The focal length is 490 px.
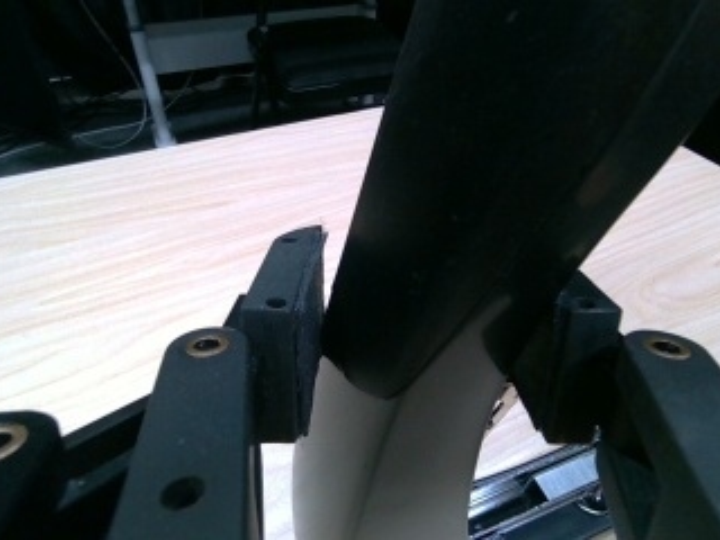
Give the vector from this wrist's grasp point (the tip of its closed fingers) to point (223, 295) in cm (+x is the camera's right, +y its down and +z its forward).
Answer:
(-10.4, 1.1, 21.5)

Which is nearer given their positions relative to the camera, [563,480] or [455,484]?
[455,484]

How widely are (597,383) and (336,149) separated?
1.384 feet

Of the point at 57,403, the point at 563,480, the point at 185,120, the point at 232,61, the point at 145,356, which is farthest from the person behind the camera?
the point at 185,120

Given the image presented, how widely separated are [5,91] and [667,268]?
65.59 inches

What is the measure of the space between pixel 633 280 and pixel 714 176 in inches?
8.15

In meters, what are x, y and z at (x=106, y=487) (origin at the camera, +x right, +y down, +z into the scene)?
(-0.031, 0.027, 0.061)

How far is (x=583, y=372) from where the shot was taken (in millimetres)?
77

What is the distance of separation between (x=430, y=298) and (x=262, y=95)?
1303 mm

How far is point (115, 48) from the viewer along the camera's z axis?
64.62 inches

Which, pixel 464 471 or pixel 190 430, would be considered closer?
pixel 190 430

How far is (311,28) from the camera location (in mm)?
1310

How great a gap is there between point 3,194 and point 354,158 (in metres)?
0.296

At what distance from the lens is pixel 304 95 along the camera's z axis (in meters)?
1.161

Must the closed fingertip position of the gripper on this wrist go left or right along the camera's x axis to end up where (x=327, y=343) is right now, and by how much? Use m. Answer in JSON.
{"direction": "left", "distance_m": 0.020}

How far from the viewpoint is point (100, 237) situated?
1.205ft

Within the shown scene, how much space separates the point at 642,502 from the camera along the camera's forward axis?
0.062 m

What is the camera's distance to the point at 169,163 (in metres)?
0.445

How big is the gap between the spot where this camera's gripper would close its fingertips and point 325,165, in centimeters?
35.8

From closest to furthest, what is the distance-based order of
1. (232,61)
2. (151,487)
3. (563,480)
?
(151,487) < (563,480) < (232,61)

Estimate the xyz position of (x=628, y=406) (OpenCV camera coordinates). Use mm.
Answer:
(38, 19, 68)

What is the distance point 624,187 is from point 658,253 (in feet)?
1.208

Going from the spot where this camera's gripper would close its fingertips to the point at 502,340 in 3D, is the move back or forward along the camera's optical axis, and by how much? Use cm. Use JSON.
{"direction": "back", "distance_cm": 3.4}

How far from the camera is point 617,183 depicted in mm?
61

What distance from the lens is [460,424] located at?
86 millimetres

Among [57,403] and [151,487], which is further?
[57,403]

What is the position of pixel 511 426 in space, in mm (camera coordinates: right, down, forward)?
(82, 85, 262)
